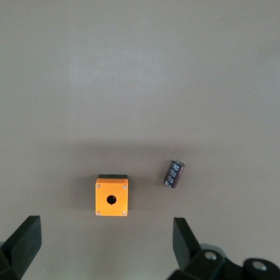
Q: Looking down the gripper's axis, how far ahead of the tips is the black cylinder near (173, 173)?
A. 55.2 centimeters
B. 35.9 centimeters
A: B
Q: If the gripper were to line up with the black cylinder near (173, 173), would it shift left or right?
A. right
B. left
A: A
